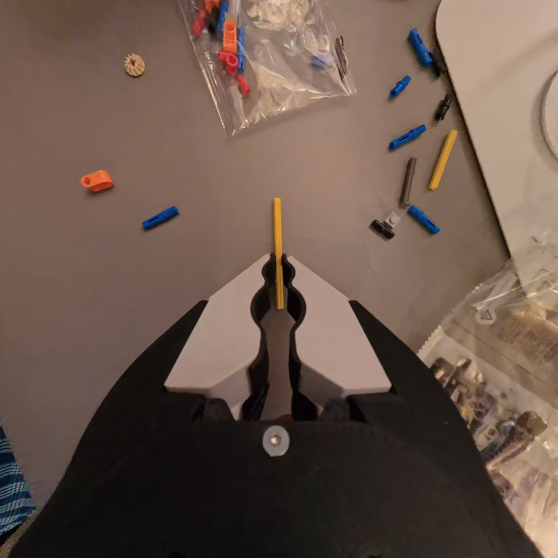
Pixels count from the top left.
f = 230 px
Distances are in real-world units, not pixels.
From the point at x=549, y=246 to the point at x=128, y=259 it is 0.278m.
The z-distance from the camera to the point at x=162, y=4 is 0.152m.
The direct distance between the point at x=162, y=4 and the point at x=5, y=279 works out to 0.205m.
